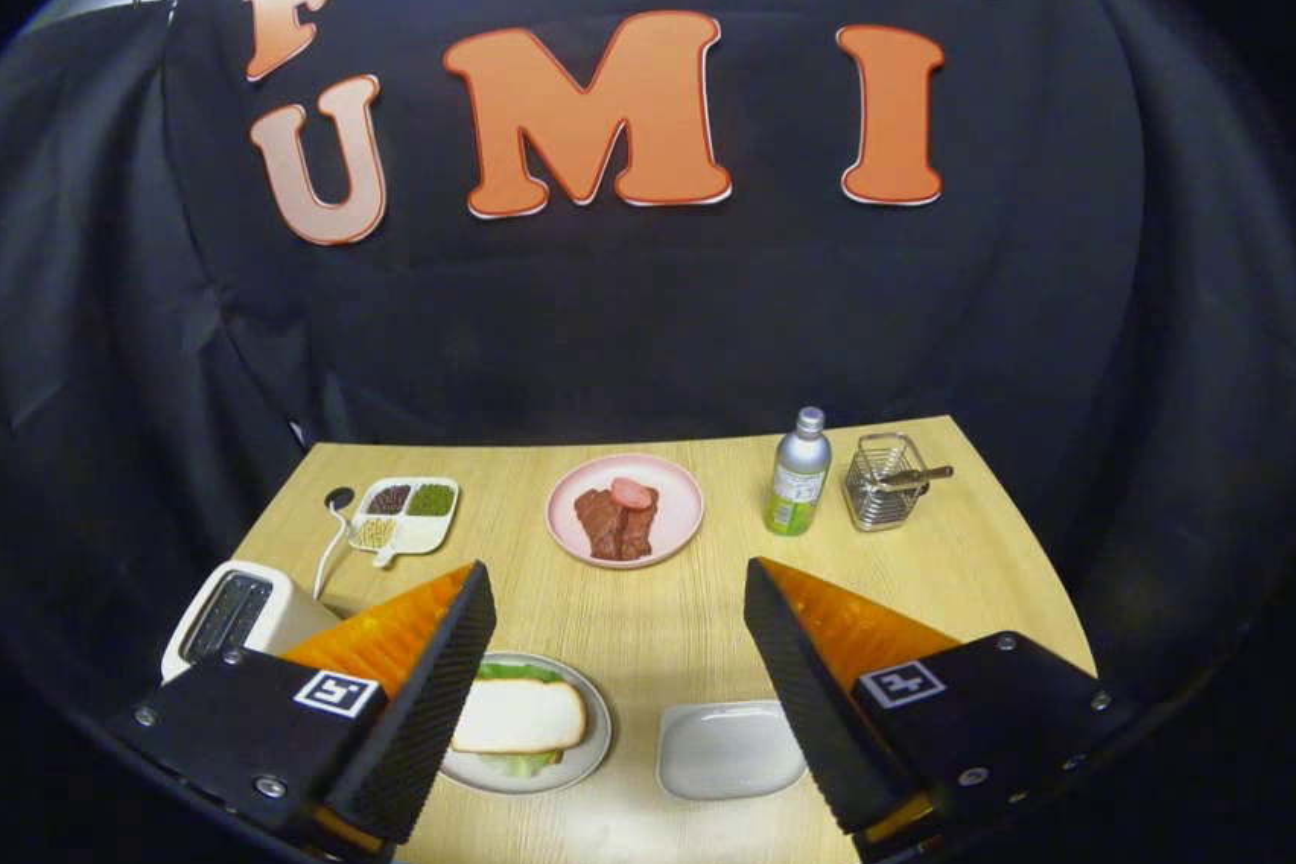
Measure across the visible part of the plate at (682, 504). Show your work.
True size ~ 20.7 cm
Opposite edges: (546, 511), (702, 511)
Apparent size = 702 - 546 = 156 px
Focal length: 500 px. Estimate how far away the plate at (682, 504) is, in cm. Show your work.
Depth = focal length * true size / apparent size = 500 * 20.7 / 156 = 66.3 cm
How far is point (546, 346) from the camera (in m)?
0.81
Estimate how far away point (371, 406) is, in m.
0.97
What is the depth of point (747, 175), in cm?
61.7
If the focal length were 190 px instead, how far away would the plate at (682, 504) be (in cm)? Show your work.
Depth = focal length * true size / apparent size = 190 * 20.7 / 156 = 25.2 cm
